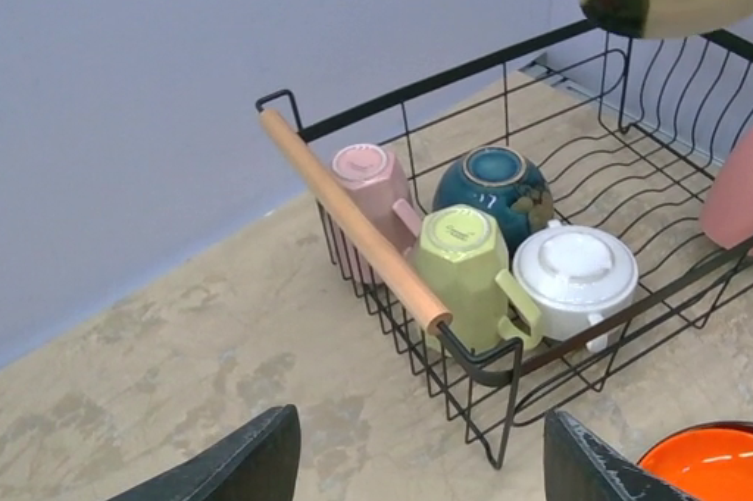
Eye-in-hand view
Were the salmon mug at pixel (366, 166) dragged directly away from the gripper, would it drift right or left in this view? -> Left
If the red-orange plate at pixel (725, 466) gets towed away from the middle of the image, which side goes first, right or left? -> Right
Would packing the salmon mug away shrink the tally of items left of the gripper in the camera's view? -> Yes
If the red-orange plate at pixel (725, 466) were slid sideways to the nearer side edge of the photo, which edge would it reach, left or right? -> Right
